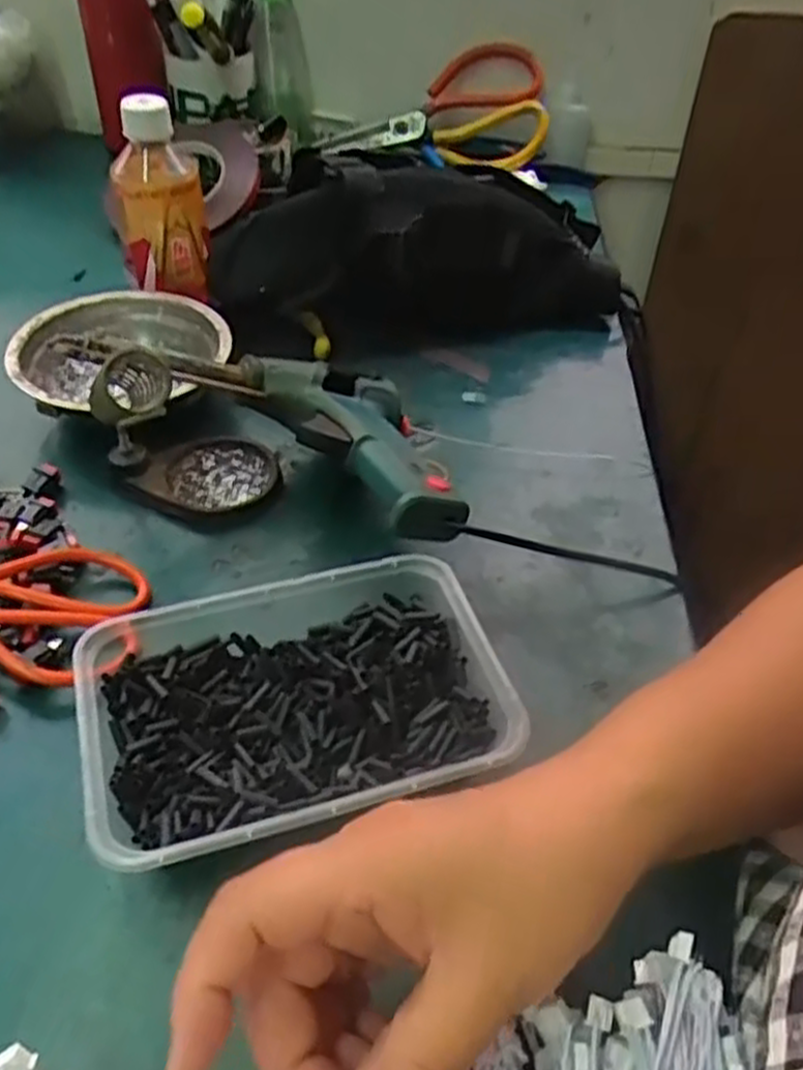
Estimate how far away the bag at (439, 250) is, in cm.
54.4
